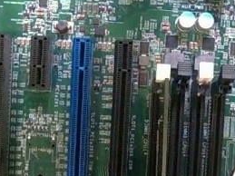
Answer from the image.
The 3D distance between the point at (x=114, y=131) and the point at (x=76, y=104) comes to 22 millimetres.
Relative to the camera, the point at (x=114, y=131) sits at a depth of 175 millimetres.
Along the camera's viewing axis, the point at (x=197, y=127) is 178 millimetres out.
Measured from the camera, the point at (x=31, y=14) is 187 millimetres away.
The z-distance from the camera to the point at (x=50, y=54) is 180 millimetres.
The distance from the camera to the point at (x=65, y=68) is 184 millimetres.
